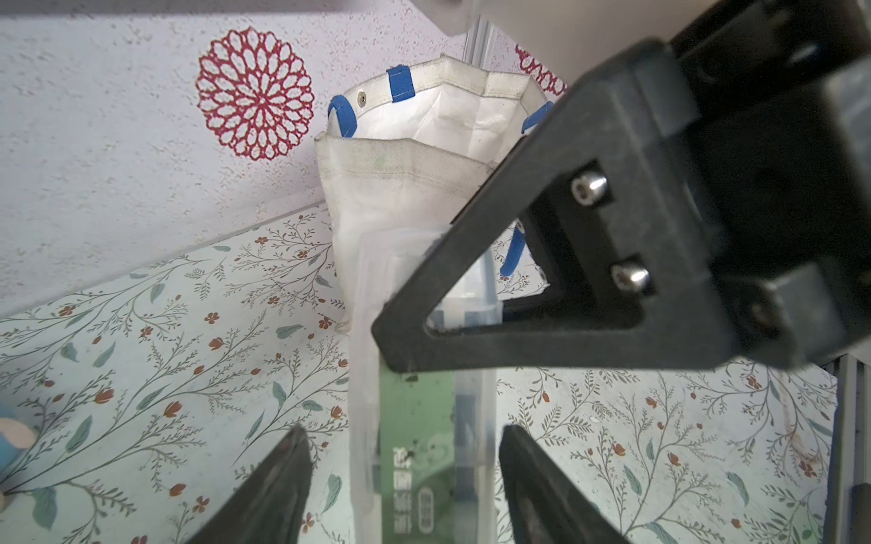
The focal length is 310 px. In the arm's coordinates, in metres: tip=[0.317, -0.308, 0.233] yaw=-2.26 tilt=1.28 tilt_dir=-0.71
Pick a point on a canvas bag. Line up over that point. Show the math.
Canvas bag: at (409, 179)
Spot straight below the gripper: below the image
Error right in the image ≈ -0.004 m
Error up in the image ≈ 0.179 m
Image right, in the arm's axes = (cos(yaw), sin(yaw)) = (cos(-2.26), sin(-2.26)) = (-0.636, -0.772)
Image up, in the arm's axes = (-sin(yaw), cos(yaw)) = (0.772, -0.636)
Move = error right * image right + error up * image up = -0.004 * (-0.636, -0.772) + 0.179 * (0.772, -0.636) = (0.141, -0.111) m
Goal = tip + move = (0.317, -0.308) + (0.141, -0.111) = (0.458, -0.419) m
Distance to move = sqrt(0.141^2 + (-0.111)^2) = 0.179 m
Lined up before the move (within 0.02 m)? 0.179 >= 0.02, so no
